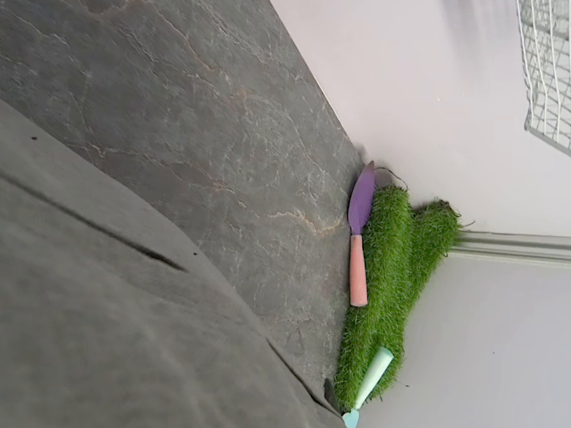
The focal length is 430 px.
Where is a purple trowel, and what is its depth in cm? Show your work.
Location: (362, 193)
Opposite edges: (354, 306), (363, 169)
Size in the image = √((363 - 354)² + (306 - 169)²) = 137 px
Actual size ≈ 19.9 cm
Depth = focal length · actual size / size in the image = 430 · 19.9 / 137 = 62.5 cm
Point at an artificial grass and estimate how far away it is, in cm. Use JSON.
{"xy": [408, 238], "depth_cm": 74.3}
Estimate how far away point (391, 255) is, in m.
0.68
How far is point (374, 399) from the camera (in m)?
0.80
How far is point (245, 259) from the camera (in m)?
0.48
